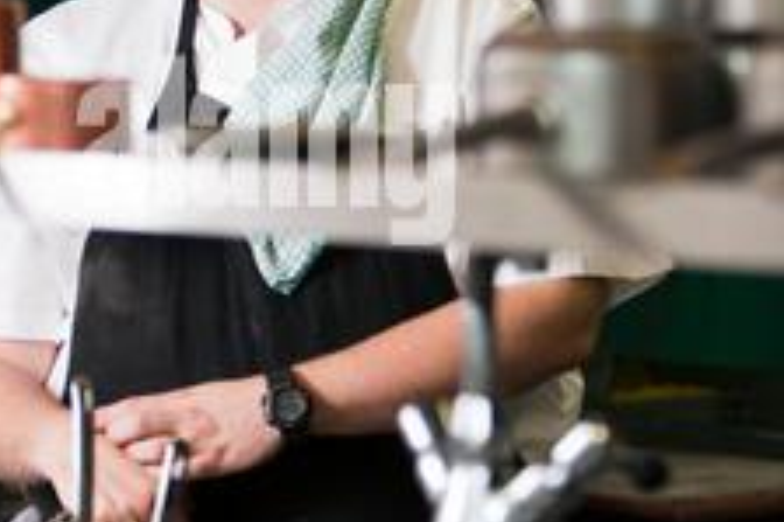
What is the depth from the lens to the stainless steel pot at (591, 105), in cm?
169.7
